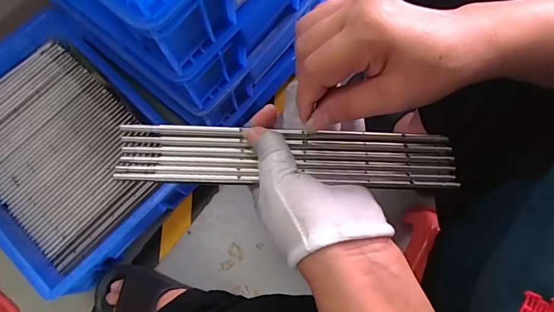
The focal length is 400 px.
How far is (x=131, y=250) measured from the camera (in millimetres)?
669

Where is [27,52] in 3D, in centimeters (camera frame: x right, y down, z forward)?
(-44.1, -18.2, 69.8)

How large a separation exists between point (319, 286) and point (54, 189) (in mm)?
588

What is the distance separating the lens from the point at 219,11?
0.45 m

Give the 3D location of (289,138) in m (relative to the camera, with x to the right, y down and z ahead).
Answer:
(0.010, -0.013, 0.305)

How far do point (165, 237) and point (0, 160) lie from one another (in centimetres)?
30.8

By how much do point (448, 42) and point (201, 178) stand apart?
184 millimetres

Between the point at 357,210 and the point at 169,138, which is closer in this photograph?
the point at 357,210

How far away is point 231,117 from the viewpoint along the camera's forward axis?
0.64m

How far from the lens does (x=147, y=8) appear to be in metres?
0.33

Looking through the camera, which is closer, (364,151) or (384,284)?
(384,284)

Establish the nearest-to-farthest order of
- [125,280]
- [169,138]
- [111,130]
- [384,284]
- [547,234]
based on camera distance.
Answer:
[547,234] → [384,284] → [169,138] → [125,280] → [111,130]

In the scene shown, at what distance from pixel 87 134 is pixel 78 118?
0.04 meters

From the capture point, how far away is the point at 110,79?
66.0 centimetres

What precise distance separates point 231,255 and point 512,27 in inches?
21.74

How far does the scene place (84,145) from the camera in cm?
68.2

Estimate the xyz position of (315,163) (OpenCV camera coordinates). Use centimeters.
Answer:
(2.9, 0.6, 30.1)

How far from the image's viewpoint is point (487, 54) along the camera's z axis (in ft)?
0.78

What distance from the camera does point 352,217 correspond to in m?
0.24

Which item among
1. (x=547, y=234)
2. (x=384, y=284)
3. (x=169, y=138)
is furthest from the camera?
(x=169, y=138)

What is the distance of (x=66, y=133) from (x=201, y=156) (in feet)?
1.64

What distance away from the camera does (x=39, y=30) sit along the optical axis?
683 millimetres
